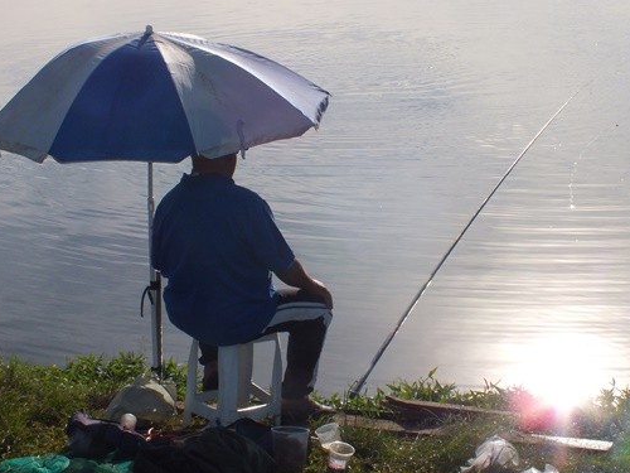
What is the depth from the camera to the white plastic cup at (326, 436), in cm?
421.5
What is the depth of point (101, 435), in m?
4.117
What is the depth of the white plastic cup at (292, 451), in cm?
403.1
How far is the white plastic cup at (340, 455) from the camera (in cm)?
406.6
